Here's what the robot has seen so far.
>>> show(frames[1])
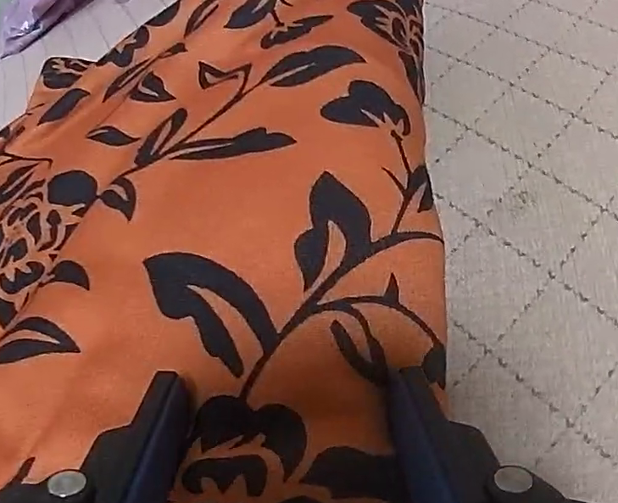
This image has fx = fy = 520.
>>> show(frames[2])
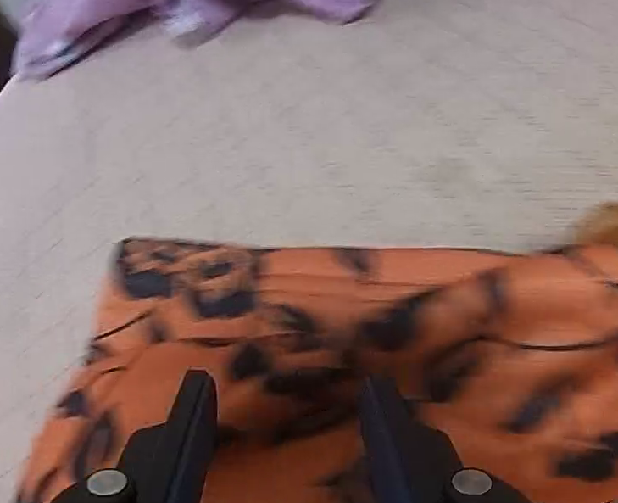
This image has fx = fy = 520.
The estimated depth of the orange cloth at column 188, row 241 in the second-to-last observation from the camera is 133 mm.
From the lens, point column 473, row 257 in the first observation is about 178 mm away.
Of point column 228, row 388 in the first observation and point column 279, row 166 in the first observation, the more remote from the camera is point column 279, row 166 in the first observation.
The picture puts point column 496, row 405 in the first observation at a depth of 143 mm.
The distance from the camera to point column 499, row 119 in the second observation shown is 268 mm.
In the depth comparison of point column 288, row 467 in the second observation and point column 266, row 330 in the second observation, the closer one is point column 288, row 467 in the second observation.
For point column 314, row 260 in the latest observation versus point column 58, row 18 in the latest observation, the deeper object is point column 58, row 18 in the latest observation.
